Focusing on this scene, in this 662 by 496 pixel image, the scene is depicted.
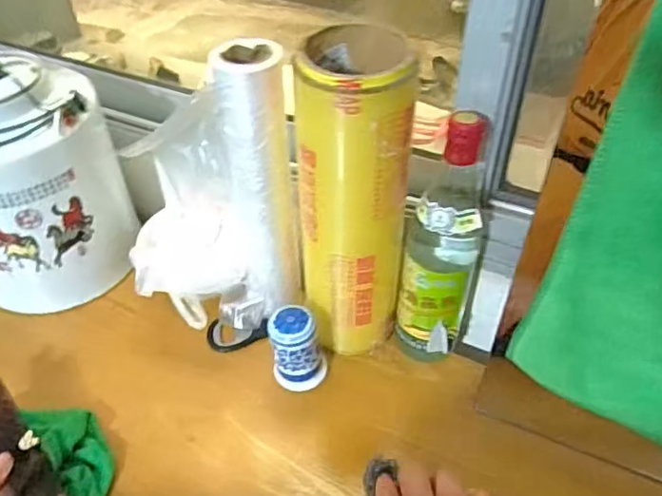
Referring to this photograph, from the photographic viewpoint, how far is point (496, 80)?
1.508 feet

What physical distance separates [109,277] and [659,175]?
557 millimetres

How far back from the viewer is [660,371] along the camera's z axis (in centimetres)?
46.6

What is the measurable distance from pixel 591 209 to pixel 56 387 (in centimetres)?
50.7

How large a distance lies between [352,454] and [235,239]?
0.236 meters

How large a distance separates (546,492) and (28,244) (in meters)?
0.532

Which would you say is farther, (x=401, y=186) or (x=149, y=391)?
(x=149, y=391)

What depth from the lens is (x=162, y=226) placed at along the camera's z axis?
639 millimetres

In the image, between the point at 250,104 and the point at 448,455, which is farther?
the point at 448,455

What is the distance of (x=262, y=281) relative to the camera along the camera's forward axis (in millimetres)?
615

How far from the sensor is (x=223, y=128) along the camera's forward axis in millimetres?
486

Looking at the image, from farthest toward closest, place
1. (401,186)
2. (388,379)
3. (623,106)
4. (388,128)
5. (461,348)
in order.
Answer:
1. (461,348)
2. (388,379)
3. (401,186)
4. (388,128)
5. (623,106)

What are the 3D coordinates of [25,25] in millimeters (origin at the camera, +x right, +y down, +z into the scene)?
(-433, -316, 853)

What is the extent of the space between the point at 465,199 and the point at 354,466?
0.259 m

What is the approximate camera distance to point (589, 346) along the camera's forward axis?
479mm

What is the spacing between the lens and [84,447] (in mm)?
528

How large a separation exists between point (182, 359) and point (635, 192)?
1.450 feet

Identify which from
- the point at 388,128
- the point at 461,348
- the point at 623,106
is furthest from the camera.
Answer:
the point at 461,348

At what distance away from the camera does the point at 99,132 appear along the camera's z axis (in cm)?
61.7

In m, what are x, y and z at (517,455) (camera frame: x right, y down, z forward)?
(0.164, 0.182, 0.528)

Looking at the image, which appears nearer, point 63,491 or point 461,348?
point 63,491

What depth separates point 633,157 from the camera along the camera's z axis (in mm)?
399

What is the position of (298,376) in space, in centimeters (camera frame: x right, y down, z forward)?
(-3.1, 12.2, 57.1)
